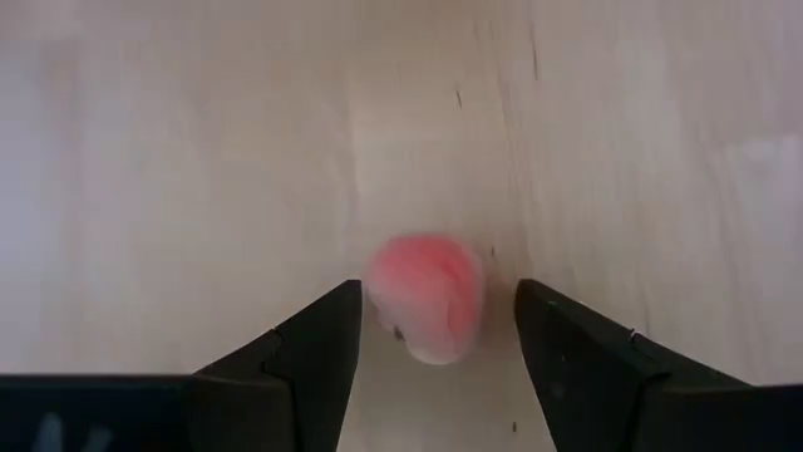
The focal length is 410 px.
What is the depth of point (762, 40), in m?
0.11
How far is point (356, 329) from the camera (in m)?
0.09
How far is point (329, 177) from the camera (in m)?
0.12
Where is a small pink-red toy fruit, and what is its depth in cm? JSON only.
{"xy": [428, 299], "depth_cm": 9.7}
